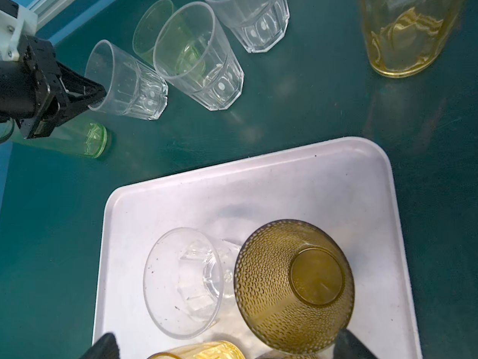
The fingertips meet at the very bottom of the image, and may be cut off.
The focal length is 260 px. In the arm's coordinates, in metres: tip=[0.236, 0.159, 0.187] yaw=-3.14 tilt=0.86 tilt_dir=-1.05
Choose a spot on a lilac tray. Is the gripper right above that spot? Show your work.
Lilac tray: pixel (288, 186)
Where the gripper would land: (305, 311)
Gap right in the image: about -0.015 m
Gap up in the image: about 0.115 m
Image right, in the arm's axes = (cos(yaw), sin(yaw)) = (cos(-3.14), sin(-3.14)) = (-1.000, -0.002)
Image up, in the arm's axes = (-sin(yaw), cos(yaw)) = (0.002, -1.000)
Move = gap right * image right + gap up * image up = -0.015 * (-1.000, -0.002) + 0.115 * (0.002, -1.000) = (0.015, -0.115) m
Target = tip + move = (0.236, 0.159) + (0.015, -0.115) = (0.251, 0.044) m
Distance to move = sqrt(0.015^2 + (-0.115)^2) = 0.116 m
Lined up (within 0.02 m)? 0.116 >= 0.02, so no
